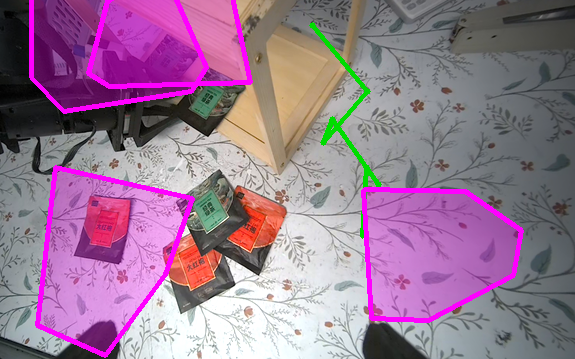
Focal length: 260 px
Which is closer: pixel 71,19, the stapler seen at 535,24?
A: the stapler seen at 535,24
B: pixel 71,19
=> A
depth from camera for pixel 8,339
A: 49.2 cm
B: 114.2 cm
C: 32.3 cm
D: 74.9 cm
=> C
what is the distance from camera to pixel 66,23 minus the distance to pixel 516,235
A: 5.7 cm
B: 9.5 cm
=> B
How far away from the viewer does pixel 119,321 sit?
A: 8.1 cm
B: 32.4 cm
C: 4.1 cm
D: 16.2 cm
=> B
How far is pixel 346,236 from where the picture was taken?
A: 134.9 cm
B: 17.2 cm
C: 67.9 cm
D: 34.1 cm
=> D
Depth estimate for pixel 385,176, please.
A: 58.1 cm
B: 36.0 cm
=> B
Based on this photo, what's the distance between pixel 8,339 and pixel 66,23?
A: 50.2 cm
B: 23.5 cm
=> A
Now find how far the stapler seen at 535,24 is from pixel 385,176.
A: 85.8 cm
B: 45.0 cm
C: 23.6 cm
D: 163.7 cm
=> C
